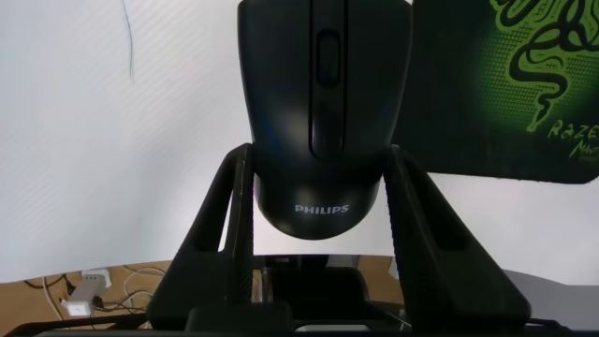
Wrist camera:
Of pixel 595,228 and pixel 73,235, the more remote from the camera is pixel 595,228.
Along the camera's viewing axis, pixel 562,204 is 0.354 m out.
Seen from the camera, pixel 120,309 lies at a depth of 1.315 m.
